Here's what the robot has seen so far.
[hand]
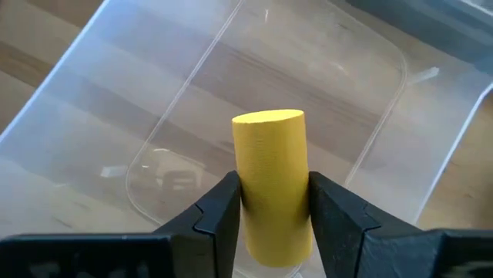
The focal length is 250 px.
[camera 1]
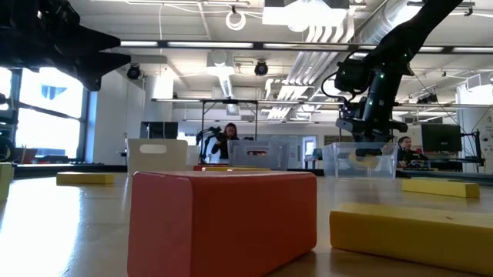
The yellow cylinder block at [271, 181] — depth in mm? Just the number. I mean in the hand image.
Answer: 92
